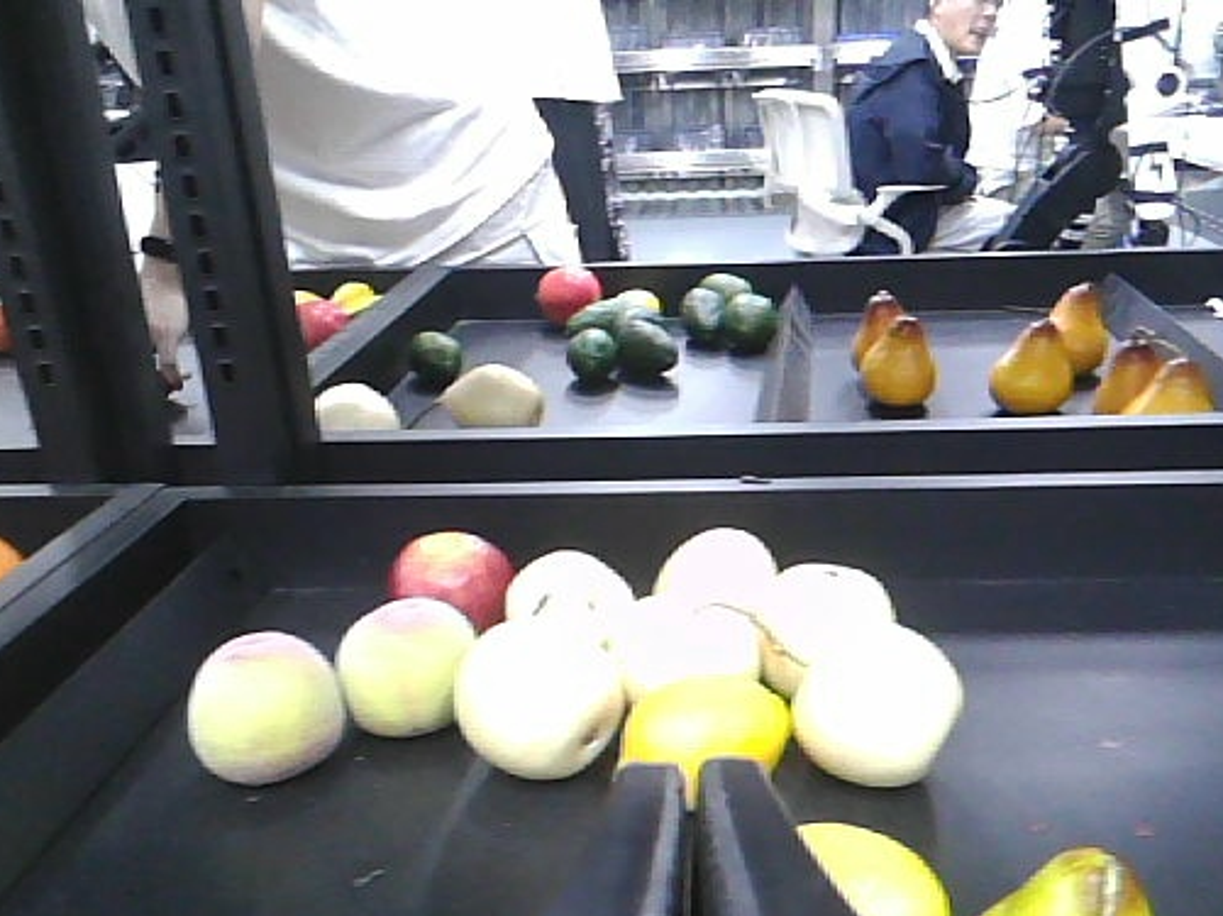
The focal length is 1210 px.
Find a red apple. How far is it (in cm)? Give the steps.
Position in the image: (570, 287)
Edges: (539, 310), (593, 271)
Apparent span = sqrt((593 - 539)**2 + (310 - 271)**2) = 67 px
Physical span ~ 8.3 cm
Distance = focal length * physical span / apparent span = 1210 * 8.3 / 67 = 149.9 cm
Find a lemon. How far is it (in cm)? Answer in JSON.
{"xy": [889, 885], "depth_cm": 45.9}
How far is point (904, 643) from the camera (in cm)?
60.2
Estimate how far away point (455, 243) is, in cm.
176.1
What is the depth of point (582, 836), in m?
0.588
